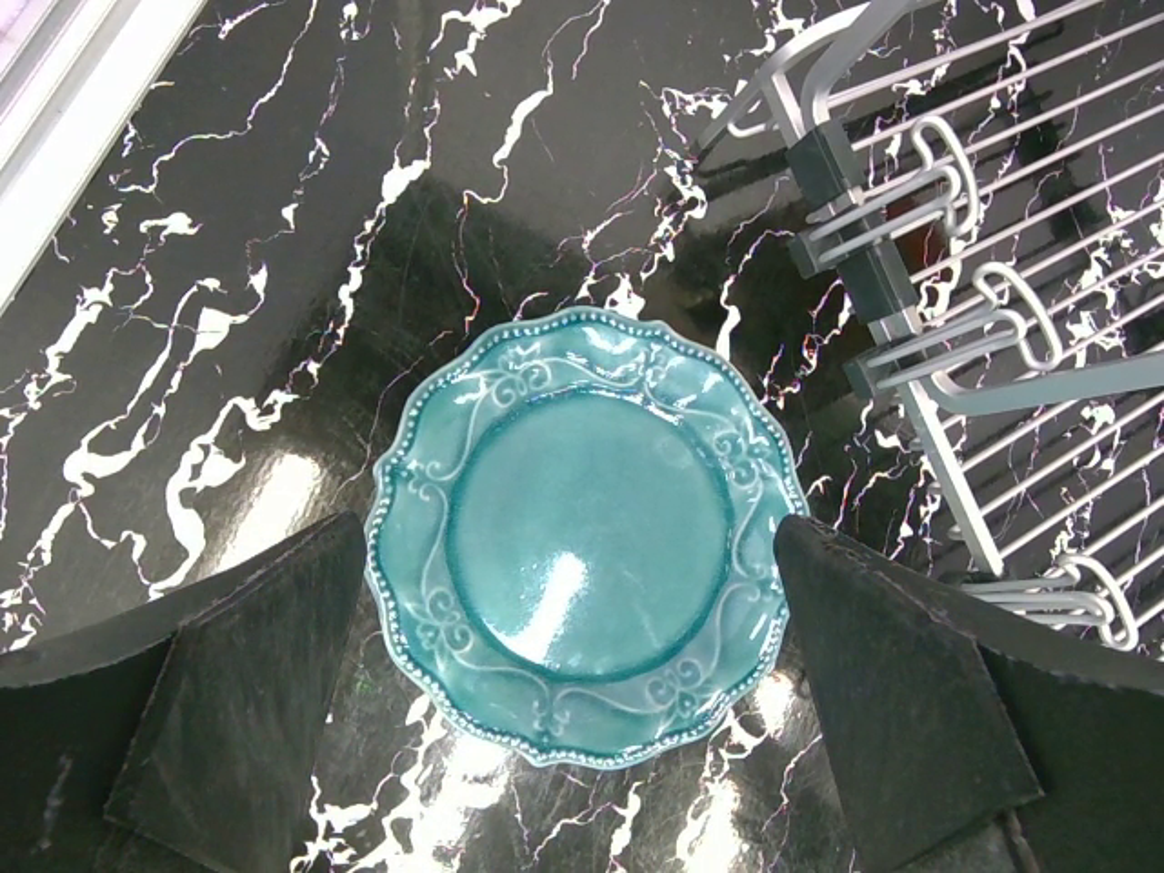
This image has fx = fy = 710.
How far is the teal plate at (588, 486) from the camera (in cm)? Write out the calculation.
Actual size ≈ 20.2 cm
Edges: (544, 762), (618, 317)
Size in pixels = √((618 − 544)² + (762 − 317)²) = 451 px
Distance = focal length × actual size / size in pixels = 710 × 20.2 / 451 = 31.8 cm
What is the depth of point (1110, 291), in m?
0.432
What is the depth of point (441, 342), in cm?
33.3
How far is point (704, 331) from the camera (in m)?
0.365
